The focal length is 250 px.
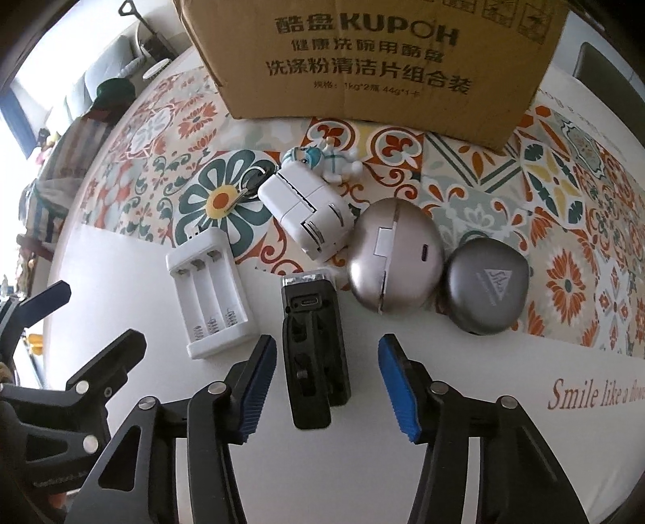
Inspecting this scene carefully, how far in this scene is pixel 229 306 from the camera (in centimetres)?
14.2

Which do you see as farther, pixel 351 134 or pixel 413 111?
pixel 351 134

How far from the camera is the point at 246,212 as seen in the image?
0.163 metres

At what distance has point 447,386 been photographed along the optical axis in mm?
72

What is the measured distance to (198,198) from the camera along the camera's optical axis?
173 millimetres

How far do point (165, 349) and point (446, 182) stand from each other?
0.771 ft

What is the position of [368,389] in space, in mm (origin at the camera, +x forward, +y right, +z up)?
(129, 24, -63)

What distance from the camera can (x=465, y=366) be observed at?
12.4 centimetres

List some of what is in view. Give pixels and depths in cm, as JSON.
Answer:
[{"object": "worktop", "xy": [510, 369], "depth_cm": 11.8}]

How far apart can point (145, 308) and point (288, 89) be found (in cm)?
20.0

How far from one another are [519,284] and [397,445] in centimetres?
11.5

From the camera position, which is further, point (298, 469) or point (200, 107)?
point (200, 107)

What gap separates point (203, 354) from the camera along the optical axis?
132mm

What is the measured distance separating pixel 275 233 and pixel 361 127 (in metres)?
0.108

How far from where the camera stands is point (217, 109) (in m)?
0.201

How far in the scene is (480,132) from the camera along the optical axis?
13.5 cm

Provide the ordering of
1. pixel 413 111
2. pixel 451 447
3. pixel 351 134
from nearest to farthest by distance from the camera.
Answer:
1. pixel 451 447
2. pixel 413 111
3. pixel 351 134

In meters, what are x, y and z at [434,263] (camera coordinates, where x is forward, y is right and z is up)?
(0.114, 0.053, 0.007)
